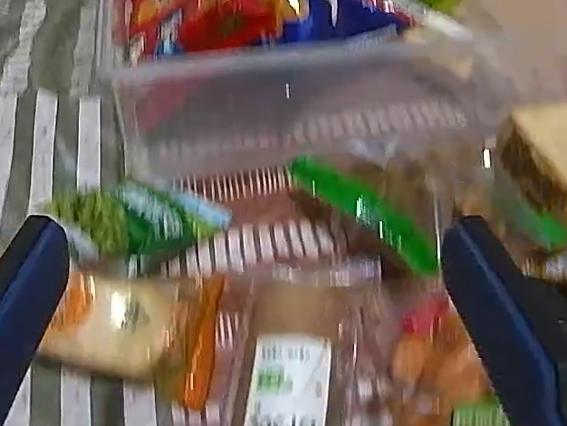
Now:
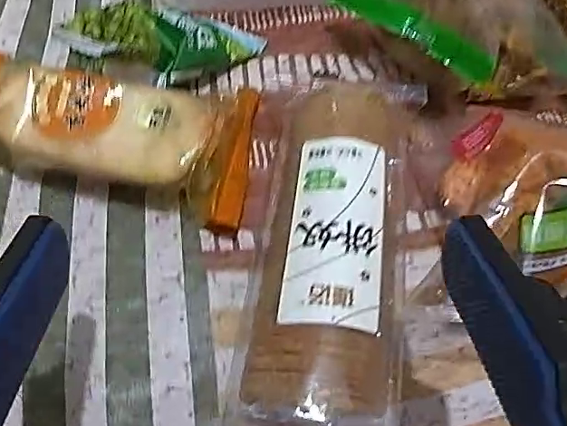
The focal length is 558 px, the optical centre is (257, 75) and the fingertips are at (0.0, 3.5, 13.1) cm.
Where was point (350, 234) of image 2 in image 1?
out of view
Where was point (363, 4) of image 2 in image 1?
[321, 182]
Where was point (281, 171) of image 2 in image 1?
[241, 356]
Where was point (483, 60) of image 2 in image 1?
[430, 248]
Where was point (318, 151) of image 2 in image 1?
[269, 351]
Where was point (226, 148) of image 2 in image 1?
[192, 336]
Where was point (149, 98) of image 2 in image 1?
[120, 293]
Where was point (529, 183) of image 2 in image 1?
[464, 371]
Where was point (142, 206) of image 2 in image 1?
[121, 384]
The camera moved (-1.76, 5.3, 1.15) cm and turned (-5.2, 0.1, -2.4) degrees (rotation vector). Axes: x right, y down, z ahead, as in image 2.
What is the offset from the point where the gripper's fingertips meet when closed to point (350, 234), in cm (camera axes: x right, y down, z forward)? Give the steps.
Same point in image 1: out of view, so can't triangulate
Estimated depth ≈ 14.1 cm
Right of the camera ≈ 2.5 cm
Down from the camera ≈ 4.2 cm
Offset = (right, down, depth) - fingertips = (2.5, 4.2, 14.1) - (0.0, 3.5, 13.1) = (2.5, 0.7, 1.0) cm
Between the fingers? maybe
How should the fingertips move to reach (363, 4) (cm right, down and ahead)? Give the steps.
Same point in image 1: (321, 182)
Lens distortion: small
Corrected for the turn = (321, 182) rotated by (5.2, -0.1, 2.4) degrees = (316, 133)
Disparity in y = 133 - 4 = 129 px
Pixels from centre = 133 - 75 = 58 px
Depth = (focal length · move down - pixels from centre · move ahead) / disparity = (558 · 5.3 - 58 · 1.15) / 129 = (2957.4 - 66.7) / 129 = 2890.7 / 129 = 22.4 cm
Right of the camera ≈ 4.4 cm
Down from the camera ≈ -2.9 cm
Offset = (right, down, depth) - fingertips = (4.4, -2.9, 22.4) - (0.0, 3.5, 13.1) = (4.4, -6.4, 9.3) cm
Between the fingers? no
